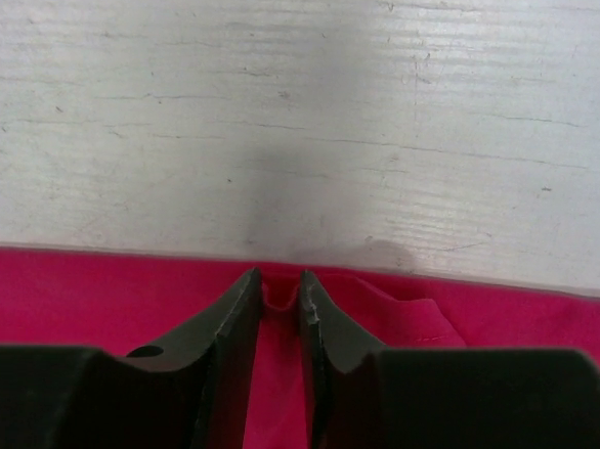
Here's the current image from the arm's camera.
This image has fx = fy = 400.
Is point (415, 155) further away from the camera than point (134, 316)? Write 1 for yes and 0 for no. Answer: 0
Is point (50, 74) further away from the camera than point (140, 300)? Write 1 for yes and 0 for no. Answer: 0
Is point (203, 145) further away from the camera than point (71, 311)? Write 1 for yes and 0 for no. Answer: 0
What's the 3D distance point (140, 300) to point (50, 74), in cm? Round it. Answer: 9
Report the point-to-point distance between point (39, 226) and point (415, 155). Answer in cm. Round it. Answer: 15
